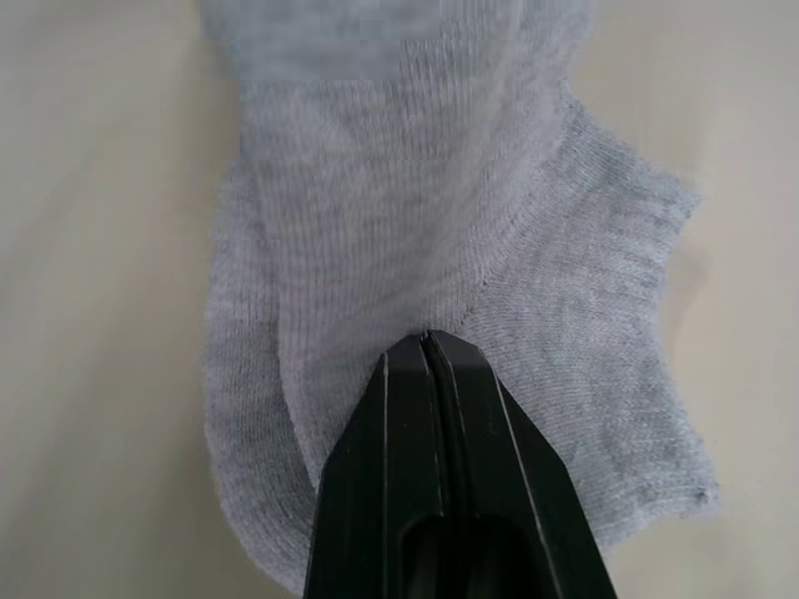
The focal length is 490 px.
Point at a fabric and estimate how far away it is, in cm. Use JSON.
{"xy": [426, 181], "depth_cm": 8.4}
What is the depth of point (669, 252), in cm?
10.3
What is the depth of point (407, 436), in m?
0.063
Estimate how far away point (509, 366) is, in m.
0.094
